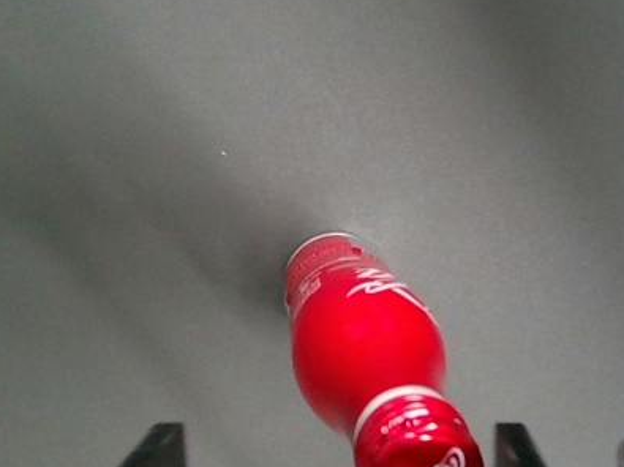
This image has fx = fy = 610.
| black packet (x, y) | not found |
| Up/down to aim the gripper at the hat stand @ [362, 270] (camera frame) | no hat stand in view |
